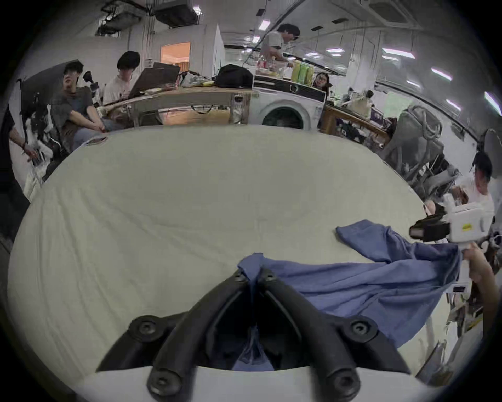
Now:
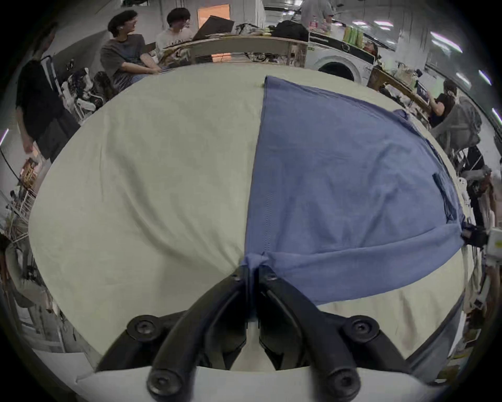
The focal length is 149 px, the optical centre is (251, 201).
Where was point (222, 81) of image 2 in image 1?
[120, 199]
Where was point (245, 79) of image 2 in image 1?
[145, 190]
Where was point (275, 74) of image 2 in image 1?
[188, 166]
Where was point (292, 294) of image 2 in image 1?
on the gripper
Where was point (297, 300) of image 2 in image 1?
on the gripper
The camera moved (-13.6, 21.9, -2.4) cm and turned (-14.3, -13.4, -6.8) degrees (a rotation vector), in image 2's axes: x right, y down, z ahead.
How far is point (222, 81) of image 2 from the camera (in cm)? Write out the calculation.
Match in image 1: (120, 199)
Lens distortion: too large to triangulate
Depth by eye: about 30.6 cm
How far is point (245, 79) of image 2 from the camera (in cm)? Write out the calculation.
Match in image 1: (145, 190)
Lens distortion: too large to triangulate
Depth by eye: about 31.8 cm
